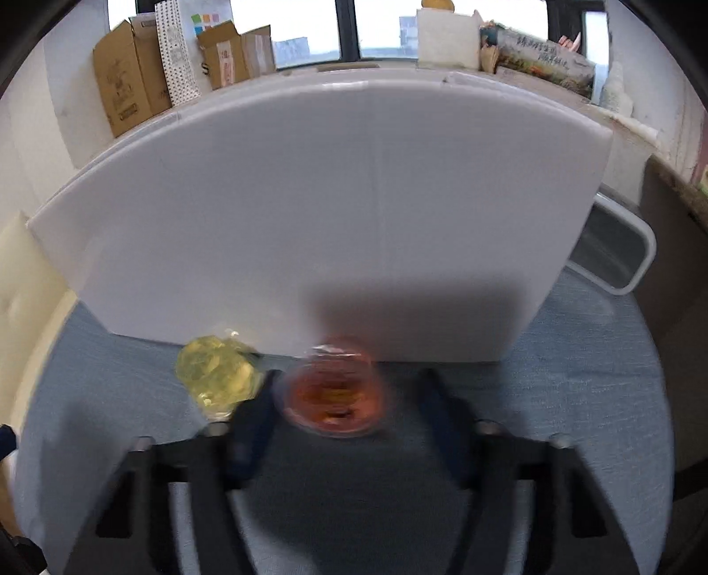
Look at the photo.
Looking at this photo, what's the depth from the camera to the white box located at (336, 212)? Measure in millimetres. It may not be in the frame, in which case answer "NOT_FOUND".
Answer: 67mm.
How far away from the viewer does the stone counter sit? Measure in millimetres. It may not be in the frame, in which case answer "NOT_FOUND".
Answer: NOT_FOUND
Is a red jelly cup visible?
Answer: Yes.
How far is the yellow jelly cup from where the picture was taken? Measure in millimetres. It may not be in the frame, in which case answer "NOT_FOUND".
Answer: 110mm.
